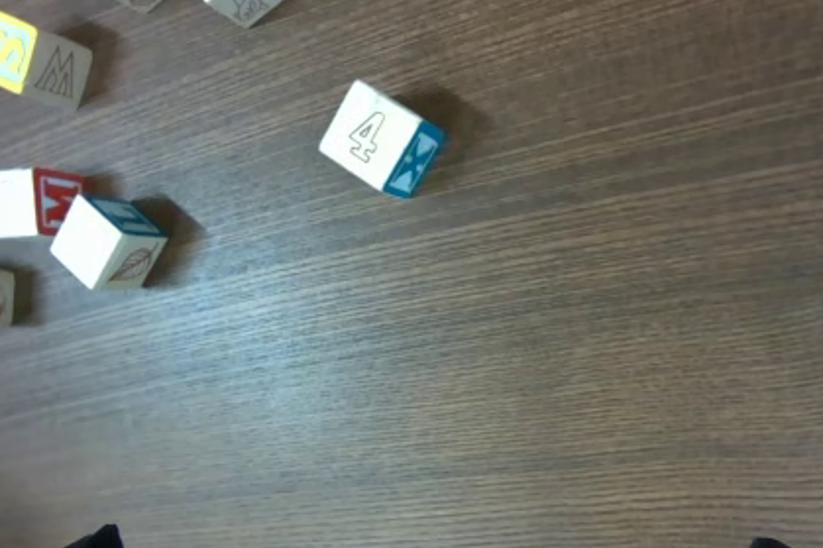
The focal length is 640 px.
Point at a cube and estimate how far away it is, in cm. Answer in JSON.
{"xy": [109, 240], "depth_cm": 26.9}
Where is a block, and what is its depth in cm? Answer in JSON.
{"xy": [384, 142], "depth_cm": 22.9}
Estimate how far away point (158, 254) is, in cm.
29.8
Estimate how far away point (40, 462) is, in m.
0.331
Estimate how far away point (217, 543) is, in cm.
30.1
